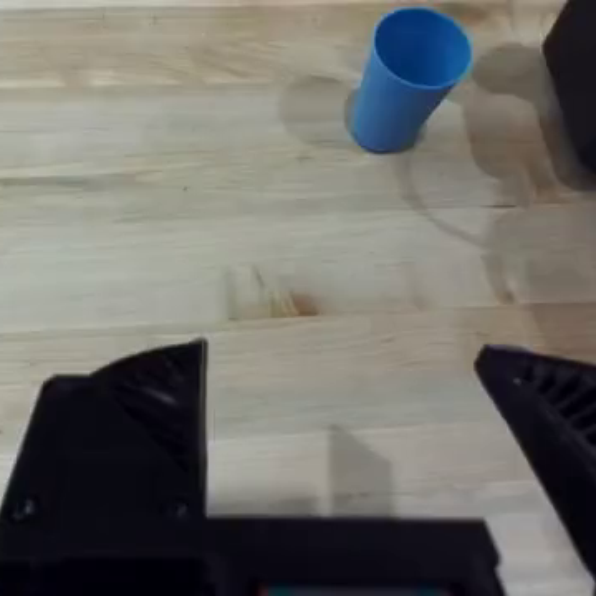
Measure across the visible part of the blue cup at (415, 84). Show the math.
True size ~ 6.1 cm
Edges: (367, 70), (446, 93)
Apparent size = sqrt((446 - 367)**2 + (93 - 70)**2) = 82 px
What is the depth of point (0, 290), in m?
0.481
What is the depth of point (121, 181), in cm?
51.8
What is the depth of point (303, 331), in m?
0.482
